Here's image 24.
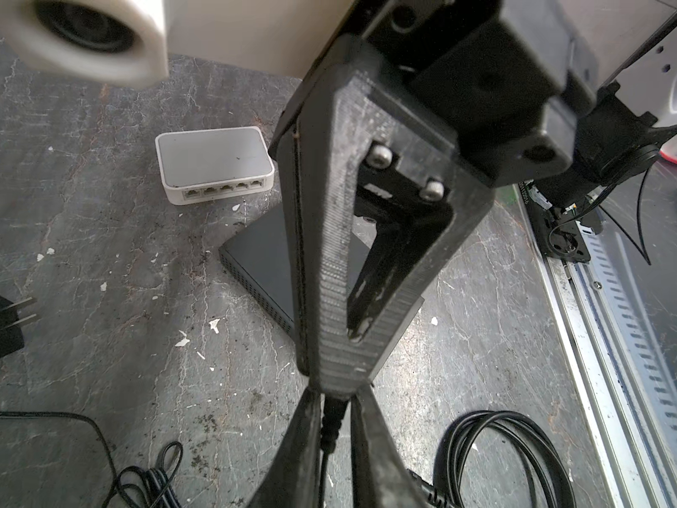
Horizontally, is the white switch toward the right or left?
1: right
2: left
2

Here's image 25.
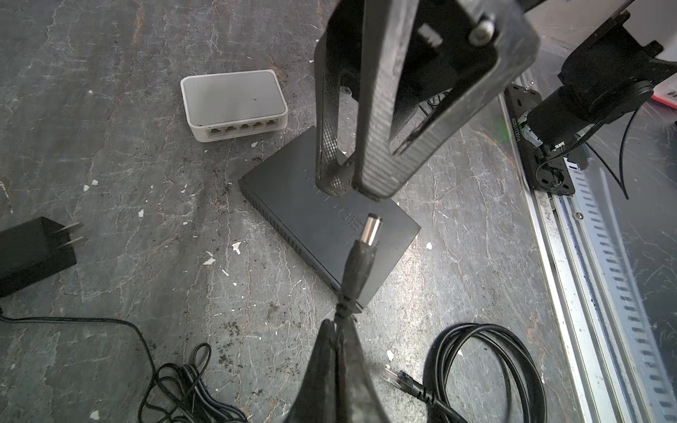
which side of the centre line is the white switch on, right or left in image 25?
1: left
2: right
1

